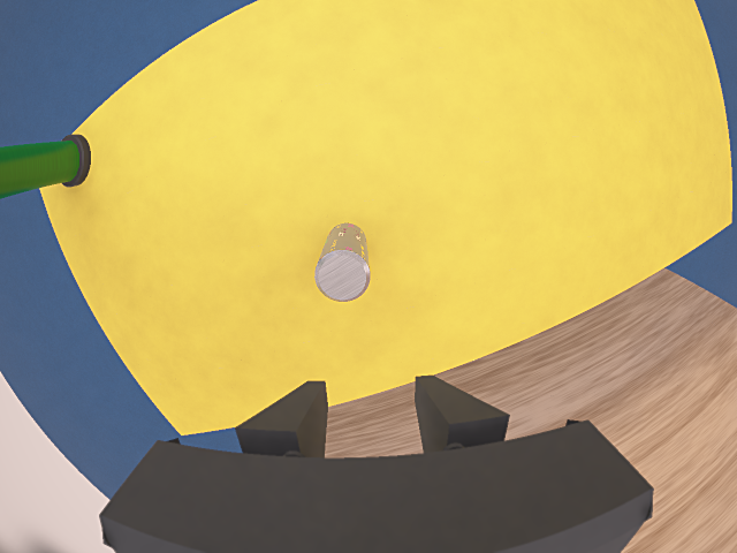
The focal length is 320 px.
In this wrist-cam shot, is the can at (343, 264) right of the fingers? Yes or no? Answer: no
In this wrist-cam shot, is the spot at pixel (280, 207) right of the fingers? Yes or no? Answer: no
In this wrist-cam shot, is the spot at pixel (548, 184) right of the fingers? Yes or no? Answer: yes
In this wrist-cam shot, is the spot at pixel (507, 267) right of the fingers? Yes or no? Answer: yes
